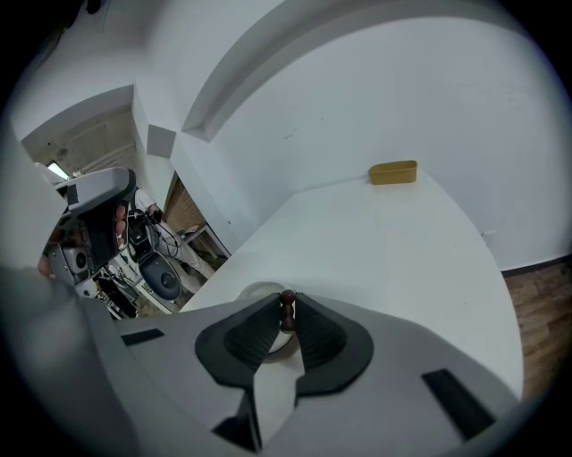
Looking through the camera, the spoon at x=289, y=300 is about 102 millimeters away.
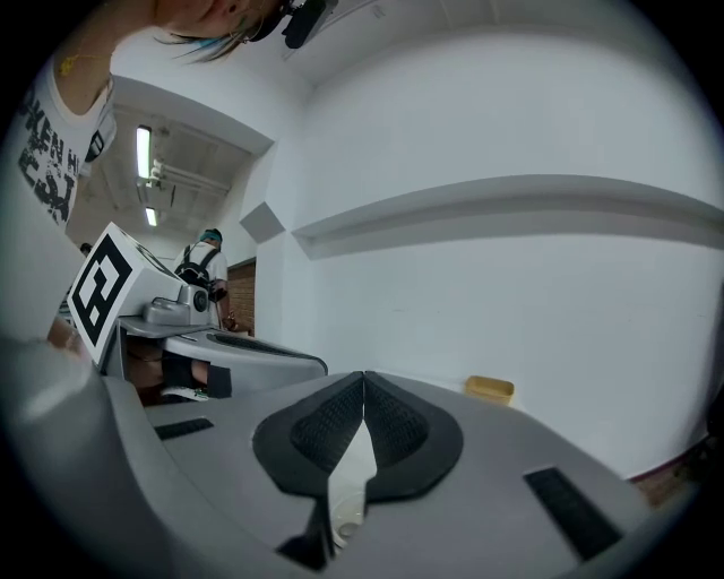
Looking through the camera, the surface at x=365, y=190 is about 697 millimeters away.
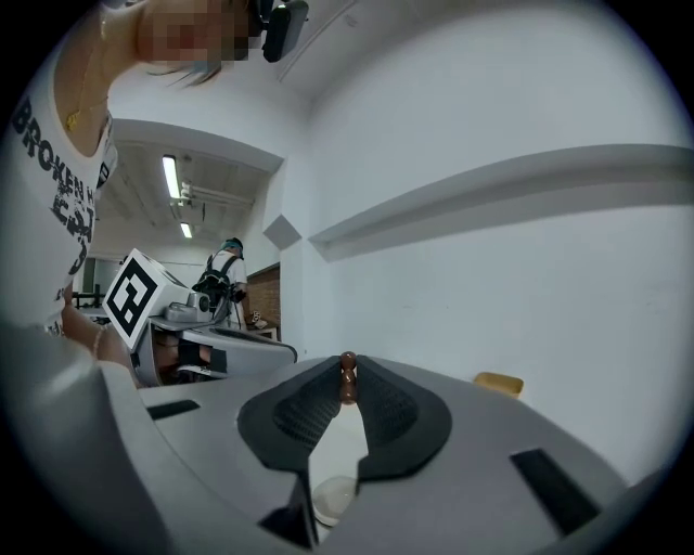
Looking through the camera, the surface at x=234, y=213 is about 3562 millimeters away.
